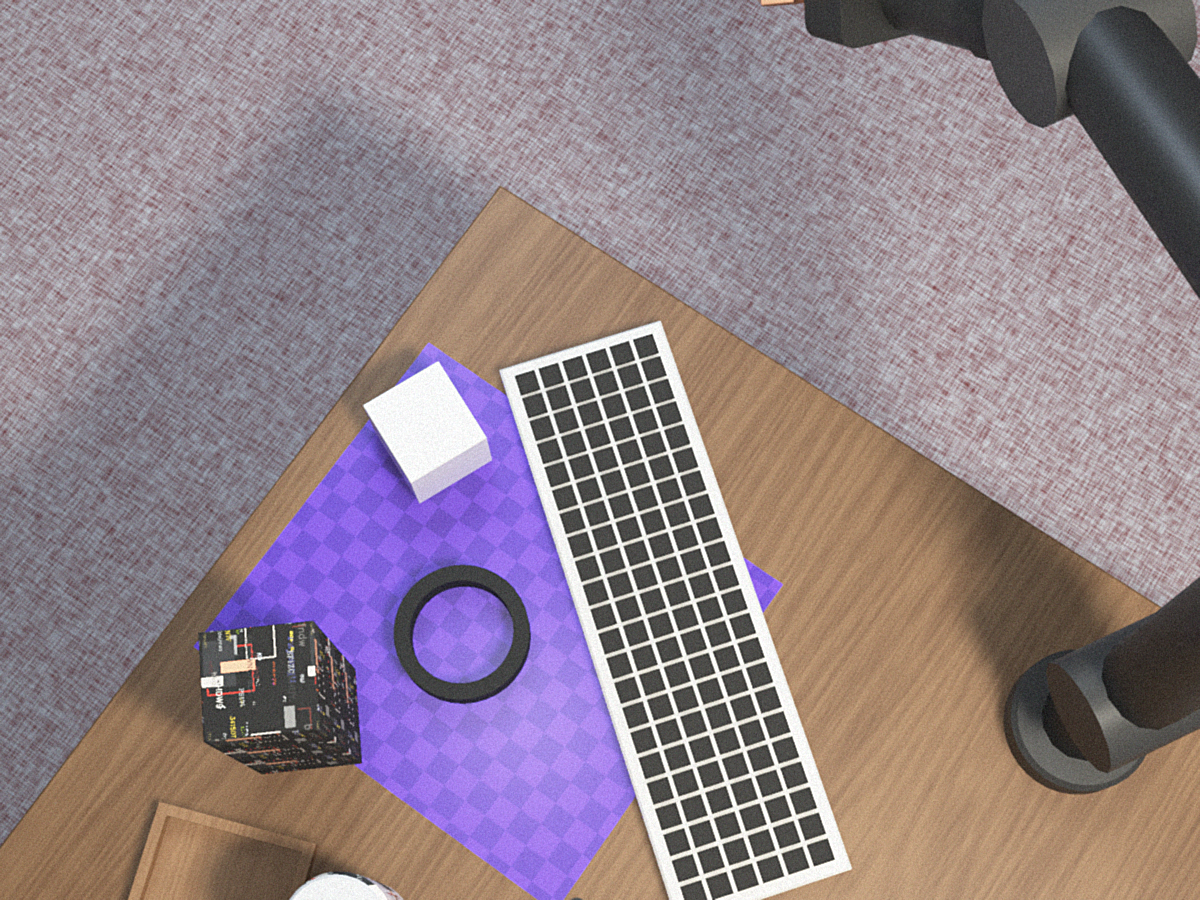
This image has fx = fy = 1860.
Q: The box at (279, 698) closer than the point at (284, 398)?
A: Yes.
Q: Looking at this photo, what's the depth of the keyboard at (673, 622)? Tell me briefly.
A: I'd say 1.37 metres.
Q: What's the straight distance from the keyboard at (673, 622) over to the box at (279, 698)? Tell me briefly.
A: Roughly 0.32 metres.
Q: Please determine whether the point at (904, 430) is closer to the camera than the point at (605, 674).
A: No.
